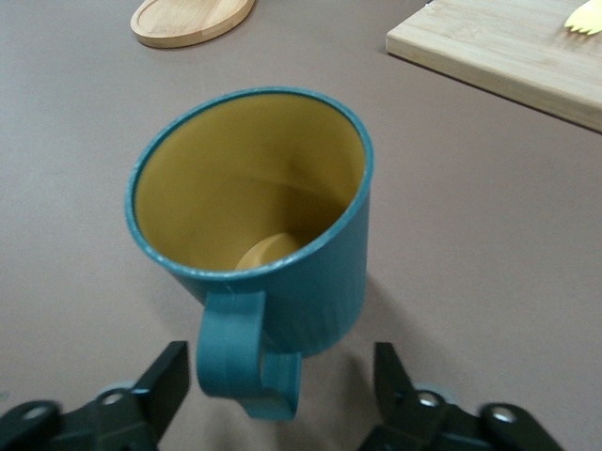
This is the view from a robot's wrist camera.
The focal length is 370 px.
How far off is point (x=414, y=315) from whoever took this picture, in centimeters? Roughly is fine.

18 cm.

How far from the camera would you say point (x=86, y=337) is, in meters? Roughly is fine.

0.20 m.

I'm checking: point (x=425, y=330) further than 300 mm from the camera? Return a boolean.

False

